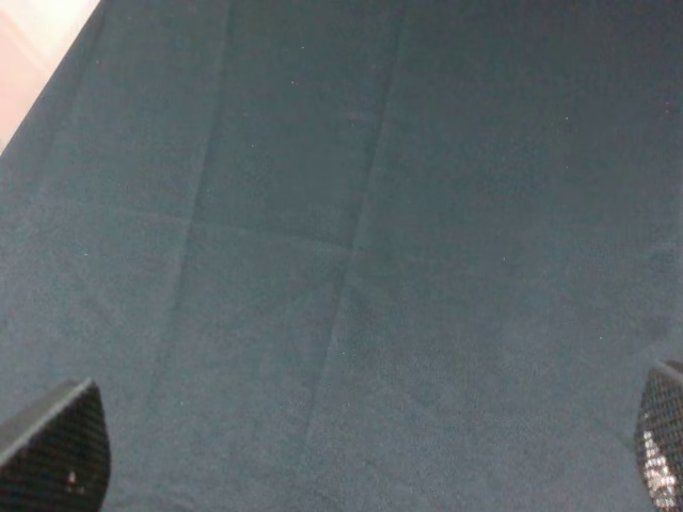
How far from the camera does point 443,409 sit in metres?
0.361

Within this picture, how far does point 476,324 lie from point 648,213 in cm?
15.2

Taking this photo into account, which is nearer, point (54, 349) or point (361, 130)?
point (54, 349)

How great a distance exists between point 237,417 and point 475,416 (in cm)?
13.0

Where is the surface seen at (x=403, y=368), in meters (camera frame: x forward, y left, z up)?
(0.371, -0.036, -0.066)

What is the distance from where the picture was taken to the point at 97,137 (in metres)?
0.437

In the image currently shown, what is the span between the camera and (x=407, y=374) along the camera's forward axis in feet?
1.210

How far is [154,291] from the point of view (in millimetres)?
383

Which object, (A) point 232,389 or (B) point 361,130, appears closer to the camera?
(A) point 232,389

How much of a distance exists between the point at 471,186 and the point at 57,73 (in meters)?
0.302

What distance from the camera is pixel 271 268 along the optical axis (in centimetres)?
39.7

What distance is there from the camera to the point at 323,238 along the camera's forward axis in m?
0.410

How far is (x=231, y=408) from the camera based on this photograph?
1.155 ft

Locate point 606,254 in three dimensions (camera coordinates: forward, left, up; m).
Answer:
(0.420, -0.171, -0.001)

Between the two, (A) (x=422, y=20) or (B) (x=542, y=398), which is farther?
(A) (x=422, y=20)

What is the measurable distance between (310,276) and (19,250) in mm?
173

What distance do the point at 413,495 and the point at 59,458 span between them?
27.2 cm

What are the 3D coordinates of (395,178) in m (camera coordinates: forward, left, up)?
(0.437, -0.037, 0.050)

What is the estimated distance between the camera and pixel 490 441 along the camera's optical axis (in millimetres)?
354

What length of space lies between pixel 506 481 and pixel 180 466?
17.0cm

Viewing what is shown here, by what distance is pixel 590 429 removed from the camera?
36.2 cm
